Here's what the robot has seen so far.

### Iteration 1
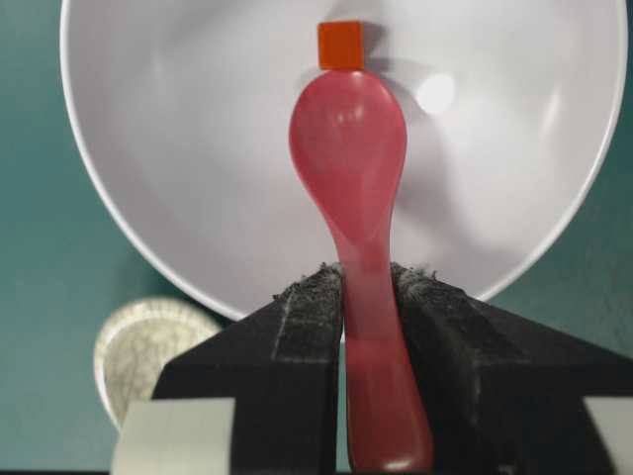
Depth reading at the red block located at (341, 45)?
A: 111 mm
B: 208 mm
B
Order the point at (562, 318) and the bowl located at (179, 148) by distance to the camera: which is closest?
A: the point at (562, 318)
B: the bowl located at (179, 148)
B
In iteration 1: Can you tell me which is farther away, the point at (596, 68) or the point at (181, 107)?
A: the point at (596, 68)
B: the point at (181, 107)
B
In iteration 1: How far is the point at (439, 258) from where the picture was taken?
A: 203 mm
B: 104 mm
A

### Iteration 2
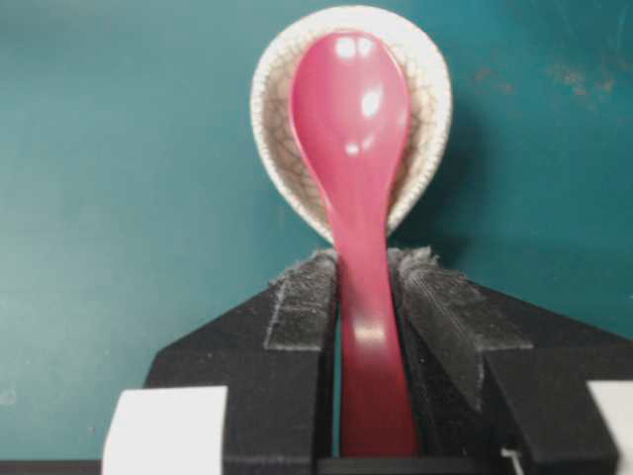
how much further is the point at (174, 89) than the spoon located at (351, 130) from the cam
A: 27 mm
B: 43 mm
B
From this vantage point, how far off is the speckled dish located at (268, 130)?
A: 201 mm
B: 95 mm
A
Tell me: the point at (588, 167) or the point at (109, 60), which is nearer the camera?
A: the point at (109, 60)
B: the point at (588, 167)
B
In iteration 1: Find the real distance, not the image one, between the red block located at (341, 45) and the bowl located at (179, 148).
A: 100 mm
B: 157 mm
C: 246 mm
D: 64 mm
D
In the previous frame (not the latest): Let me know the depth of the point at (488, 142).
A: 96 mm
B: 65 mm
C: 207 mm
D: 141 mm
C
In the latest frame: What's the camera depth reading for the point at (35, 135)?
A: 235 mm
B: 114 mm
A
